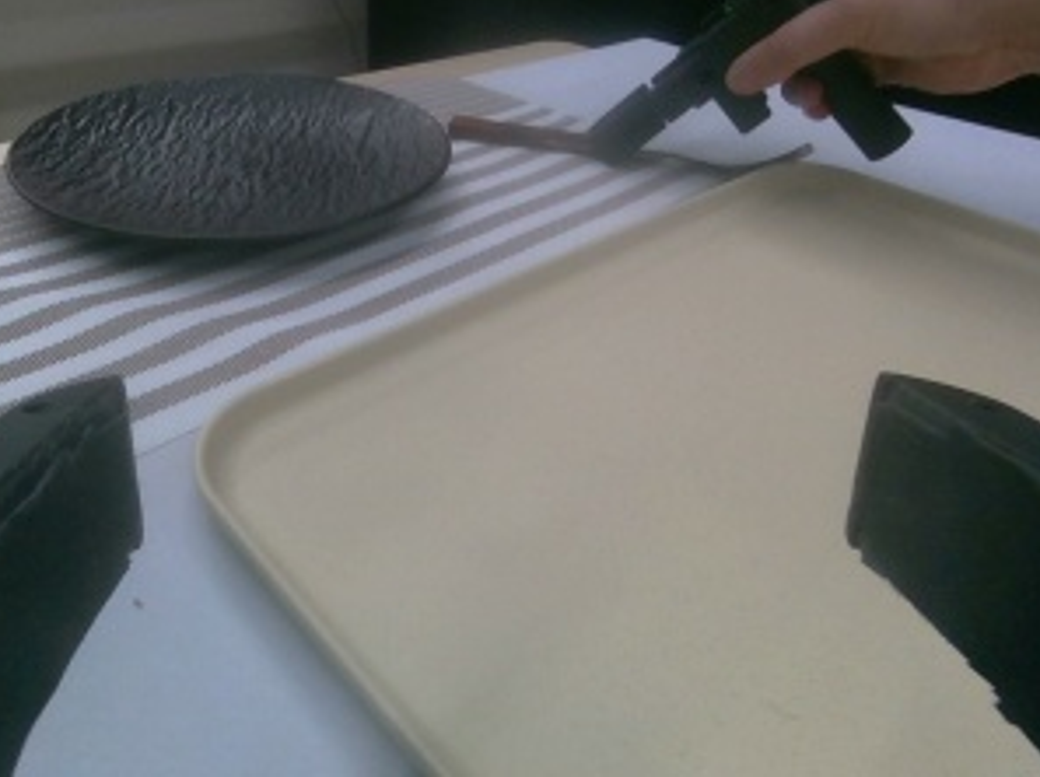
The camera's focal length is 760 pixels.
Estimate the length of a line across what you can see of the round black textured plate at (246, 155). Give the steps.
True size: about 20.4 cm
Edge pixels: (8, 169), (445, 146)
Apparent size = sqrt((445 - 8)^2 + (169 - 146)^2) = 438 px
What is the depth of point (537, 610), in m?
0.187
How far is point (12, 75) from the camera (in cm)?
137.8
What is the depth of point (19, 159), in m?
0.350
